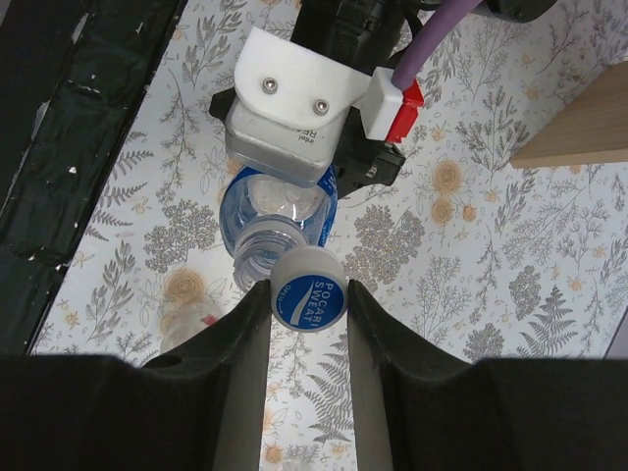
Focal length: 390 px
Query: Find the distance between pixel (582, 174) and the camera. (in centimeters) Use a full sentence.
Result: The estimated depth of pixel (582, 174) from the camera is 51.5 centimeters.
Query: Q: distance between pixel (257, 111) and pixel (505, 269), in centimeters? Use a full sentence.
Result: A string stretched from pixel (257, 111) to pixel (505, 269) would measure 46.2 centimeters.
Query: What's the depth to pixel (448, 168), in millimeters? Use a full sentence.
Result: From the viewpoint of this photo, pixel (448, 168) is 462 millimeters away.
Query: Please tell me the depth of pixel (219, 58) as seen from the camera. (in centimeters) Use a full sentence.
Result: Pixel (219, 58) has a depth from the camera of 38.2 centimeters.
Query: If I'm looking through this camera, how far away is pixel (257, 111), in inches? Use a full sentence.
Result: From the lens, pixel (257, 111) is about 5.5 inches away.
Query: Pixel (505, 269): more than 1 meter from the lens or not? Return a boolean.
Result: false
